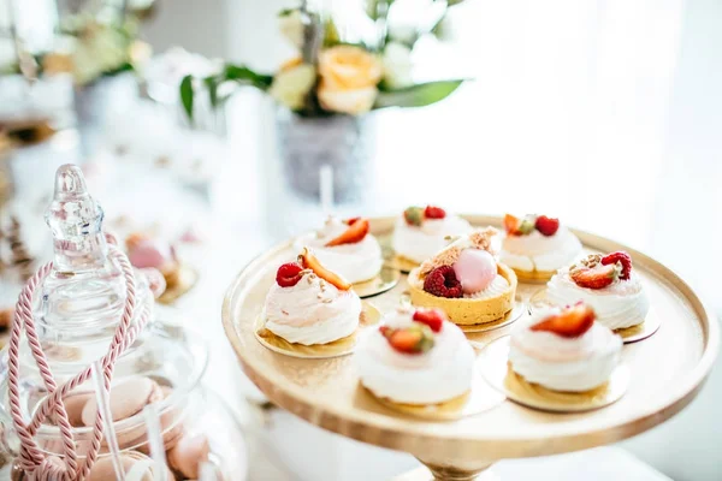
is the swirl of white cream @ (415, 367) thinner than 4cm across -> no
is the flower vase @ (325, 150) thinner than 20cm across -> yes
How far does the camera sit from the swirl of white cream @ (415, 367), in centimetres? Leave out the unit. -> 68.0
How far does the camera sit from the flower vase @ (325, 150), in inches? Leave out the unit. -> 47.0
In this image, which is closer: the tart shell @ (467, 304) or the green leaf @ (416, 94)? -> tart shell
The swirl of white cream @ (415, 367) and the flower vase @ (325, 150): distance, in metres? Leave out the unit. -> 0.549
